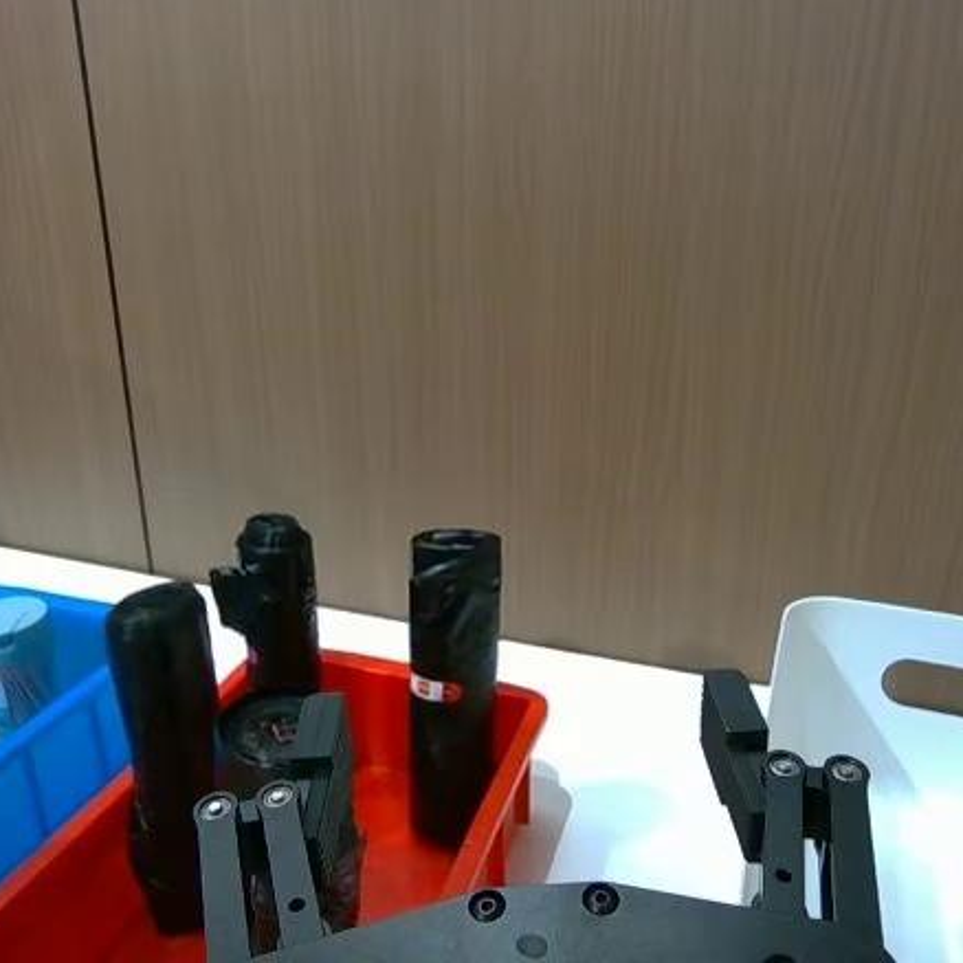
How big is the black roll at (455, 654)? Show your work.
Real size ≈ 16.4 cm
Opposite edges: (455, 530), (455, 845)
Size in pixels = 845 - 530 = 315 px
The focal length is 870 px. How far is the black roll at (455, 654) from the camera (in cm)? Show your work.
Distance = focal length × real size / size in pixels = 870 × 16.4 / 315 = 45.3 cm
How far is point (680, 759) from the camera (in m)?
0.526
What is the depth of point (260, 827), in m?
0.135
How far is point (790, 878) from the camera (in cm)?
12.0
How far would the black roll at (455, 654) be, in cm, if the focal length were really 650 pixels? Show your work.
Distance = focal length × real size / size in pixels = 650 × 16.4 / 315 = 33.8 cm
